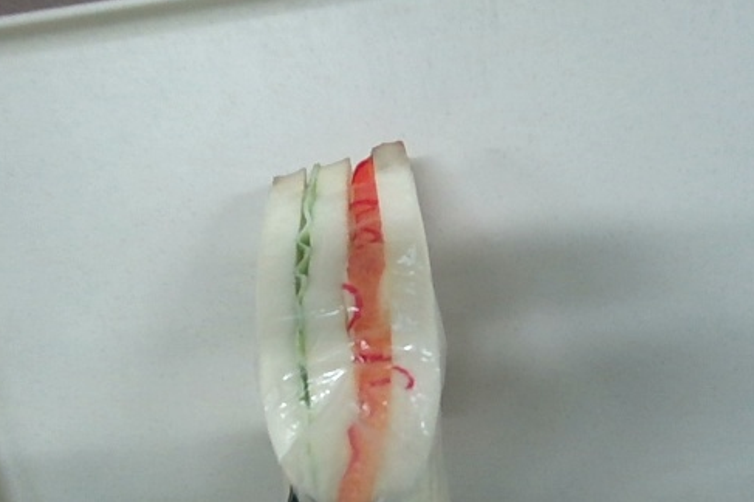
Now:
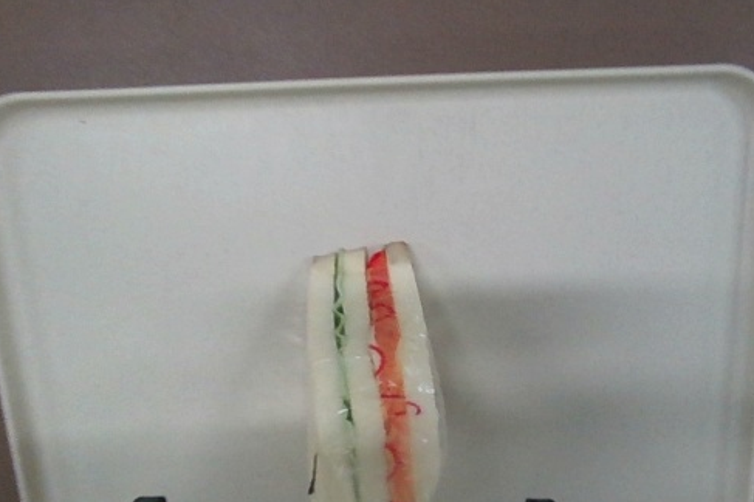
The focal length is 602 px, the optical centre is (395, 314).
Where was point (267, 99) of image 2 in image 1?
[223, 11]
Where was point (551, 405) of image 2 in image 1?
[622, 371]
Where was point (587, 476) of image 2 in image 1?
[672, 455]
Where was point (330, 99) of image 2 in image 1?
[305, 2]
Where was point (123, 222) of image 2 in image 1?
[61, 190]
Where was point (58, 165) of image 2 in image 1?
out of view
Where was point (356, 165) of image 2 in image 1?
[347, 86]
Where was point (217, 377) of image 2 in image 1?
[203, 373]
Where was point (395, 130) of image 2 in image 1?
[393, 35]
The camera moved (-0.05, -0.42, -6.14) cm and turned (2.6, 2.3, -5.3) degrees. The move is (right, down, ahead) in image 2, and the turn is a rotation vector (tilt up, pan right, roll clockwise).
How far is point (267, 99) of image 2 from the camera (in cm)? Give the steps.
In image 1: (223, 11)
Lens distortion: small
Without the rotation = (223, 11) rotated by (-2.6, -2.3, 5.3) degrees = (228, 26)
Shift in y = 26 - 99 = -73 px
Pixels from centre = 26 - 314 = -288 px
Depth = (focal length · move down - pixels from centre · move ahead) / shift = (602 · (-0.42) - (-288) · (-6.14)) / (-73) = (-252.84 - 1768.32) / (-73) = -2021.16 / (-73) = 27.7 cm
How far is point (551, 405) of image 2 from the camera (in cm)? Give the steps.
In image 1: (622, 371)
Lens distortion: small
Without the rotation = (622, 371) rotated by (-2.6, -2.3, 5.3) degrees = (589, 417)
Shift in x = 589 - 551 = 38 px
Pixels from centre = 589 - 395 = 194 px
Depth = (focal length · move right - pixels from centre · move ahead) / shift = (602 · (-0.05) - 194 · (-6.14)) / 38 = (-30.1 - (-1191.16)) / 38 = 1161.06 / 38 = 30.6 cm
